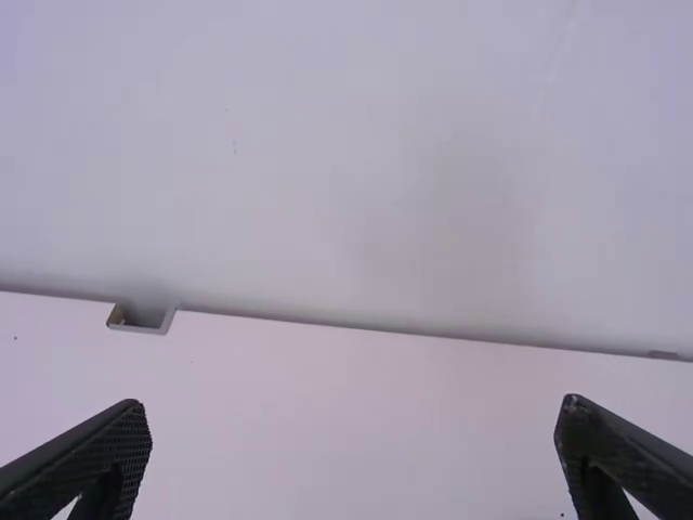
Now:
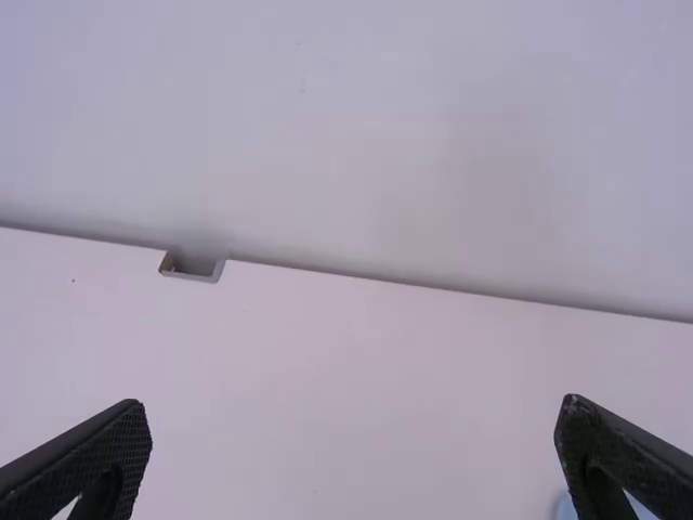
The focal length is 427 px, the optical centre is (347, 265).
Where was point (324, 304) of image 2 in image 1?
[272, 353]
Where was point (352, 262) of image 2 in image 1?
[300, 309]
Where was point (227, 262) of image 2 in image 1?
[178, 313]
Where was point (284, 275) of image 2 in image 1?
[232, 324]
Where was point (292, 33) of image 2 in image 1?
[223, 101]
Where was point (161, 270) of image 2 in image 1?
[109, 323]
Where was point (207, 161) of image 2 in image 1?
[151, 217]
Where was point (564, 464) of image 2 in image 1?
on the gripper
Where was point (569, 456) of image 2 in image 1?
on the gripper
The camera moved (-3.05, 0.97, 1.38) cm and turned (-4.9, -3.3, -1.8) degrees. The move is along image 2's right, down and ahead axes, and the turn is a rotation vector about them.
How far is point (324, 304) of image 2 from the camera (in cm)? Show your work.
Same point in image 1: (272, 353)
Lens distortion: small
With the camera's turn undone = (272, 353) rotated by (4.9, 3.3, 1.8) degrees = (296, 313)
Shift in x = 296 - 324 = -28 px
Pixels from centre = 296 - 347 = -51 px
Depth = (focal length * move right - pixels from centre * move ahead) / shift = (427 * (-3.05) - (-51) * 1.38) / (-28) = (-1302.35 - (-70.38)) / (-28) = -1231.97 / (-28) = 44.0 cm
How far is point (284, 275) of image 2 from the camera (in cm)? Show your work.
Same point in image 1: (232, 324)
Lens distortion: small
With the camera's turn undone = (232, 324) rotated by (4.9, 3.3, 1.8) degrees = (258, 283)
Shift in x = 258 - 284 = -26 px
Pixels from centre = 258 - 347 = -89 px
Depth = (focal length * move right - pixels from centre * move ahead) / shift = (427 * (-3.05) - (-89) * 1.38) / (-26) = (-1302.35 - (-122.82)) / (-26) = -1179.53 / (-26) = 45.4 cm
